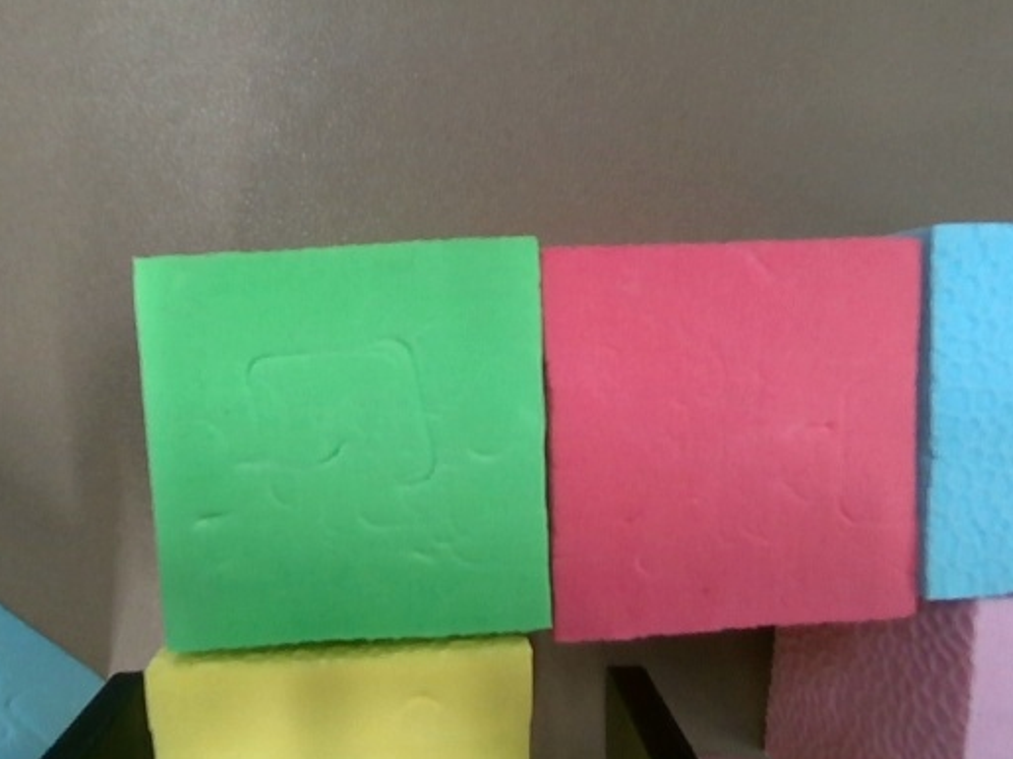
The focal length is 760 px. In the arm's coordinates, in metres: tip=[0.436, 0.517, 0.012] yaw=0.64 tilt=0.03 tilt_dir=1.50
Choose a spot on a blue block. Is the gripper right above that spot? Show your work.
Blue block: at (988, 459)
Where the gripper would land: (381, 681)
Offset right in the picture ≈ 0.100 m
Offset up in the picture ≈ 0.054 m
Picture right, in the arm's axes = (cos(yaw), sin(yaw)) = (cos(0.64), sin(0.64)) = (0.802, 0.597)
Picture up, in the arm's axes = (-sin(yaw), cos(yaw)) = (-0.597, 0.802)
Move = offset right × picture right + offset up × picture up = 0.100 × (0.802, 0.597) + 0.054 × (-0.597, 0.802) = (0.048, 0.103) m
New position = tip + move = (0.436, 0.517) + (0.048, 0.103) = (0.484, 0.620) m
Length of the move = √(0.048² + 0.103²) = 0.114 m
Lined up (within 0.02 m)? 0.114 ≥ 0.02, so no
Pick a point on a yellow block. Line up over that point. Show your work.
Yellow block: at (362, 756)
Where the gripper would land: (381, 681)
Offset right in the picture ≈ -0.001 m
Offset up in the picture ≈ 0.007 m (measured in the arm's xy plane; from this camera angle, the point appears below the landing spot)
Picture right, in the arm's axes = (cos(yaw), sin(yaw)) = (cos(0.64), sin(0.64)) = (0.802, 0.597)
Picture up, in the arm's axes = (-sin(yaw), cos(yaw)) = (-0.597, 0.802)
Move = offset right × picture right + offset up × picture up = -0.001 × (0.802, 0.597) + 0.007 × (-0.597, 0.802) = (-0.005, 0.005) m
New position = tip + move = (0.436, 0.517) + (-0.005, 0.005) = (0.431, 0.522) m
Length of the move = √((-0.005)² + 0.005²) = 0.007 m
Lined up before moving (within 0.02 m)? 0.007 < 0.02, so yes
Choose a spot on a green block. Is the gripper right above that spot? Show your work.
Green block: at (345, 396)
Where the gripper would land: (381, 681)
Offset right in the picture ≈ -0.002 m
Offset up in the picture ≈ 0.065 m
Picture right, in the arm's axes = (cos(yaw), sin(yaw)) = (cos(0.64), sin(0.64)) = (0.802, 0.597)
Picture up, in the arm's axes = (-sin(yaw), cos(yaw)) = (-0.597, 0.802)
Move = offset right × picture right + offset up × picture up = -0.002 × (0.802, 0.597) + 0.065 × (-0.597, 0.802) = (-0.040, 0.051) m
New position = tip + move = (0.436, 0.517) + (-0.040, 0.051) = (0.396, 0.568) m
Length of the move = √((-0.040)² + 0.051²) = 0.065 m
Lined up (within 0.02 m)? 0.065 ≥ 0.02, so no
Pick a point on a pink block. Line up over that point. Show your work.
Pink block: at (734, 380)
Where the gripper would land: (381, 681)
Offset right in the picture ≈ 0.057 m
Offset up in the picture ≈ 0.067 m
Picture right, in the arm's axes = (cos(yaw), sin(yaw)) = (cos(0.64), sin(0.64)) = (0.802, 0.597)
Picture up, in the arm's axes = (-sin(yaw), cos(yaw)) = (-0.597, 0.802)
Move = offset right × picture right + offset up × picture up = 0.057 × (0.802, 0.597) + 0.067 × (-0.597, 0.802) = (0.006, 0.088) m
New position = tip + move = (0.436, 0.517) + (0.006, 0.088) = (0.442, 0.605) m
Length of the move = √(0.006² + 0.088²) = 0.088 m
Lined up before moving (within 0.02 m)? 0.088 ≥ 0.02, so no
